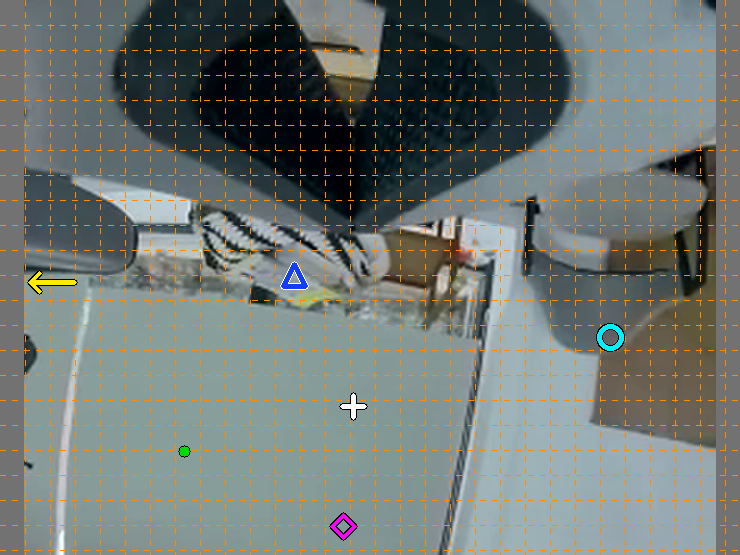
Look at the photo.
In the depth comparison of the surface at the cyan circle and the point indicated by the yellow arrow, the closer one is the surface at the cyan circle.
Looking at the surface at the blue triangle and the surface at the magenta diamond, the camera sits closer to the surface at the blue triangle.
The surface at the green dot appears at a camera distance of 124 cm.
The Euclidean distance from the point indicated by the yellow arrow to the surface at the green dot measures 122 cm.
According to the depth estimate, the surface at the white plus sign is 130 cm from the camera.
